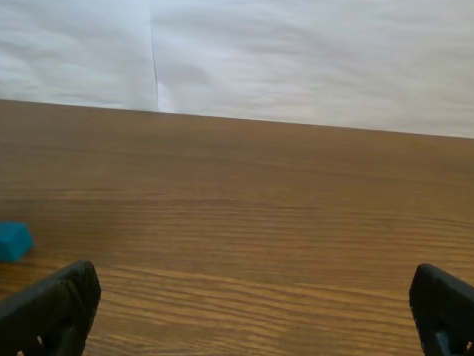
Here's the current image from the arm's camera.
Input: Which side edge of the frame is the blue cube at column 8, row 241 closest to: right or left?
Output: left
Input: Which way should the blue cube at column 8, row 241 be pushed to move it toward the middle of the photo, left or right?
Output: right
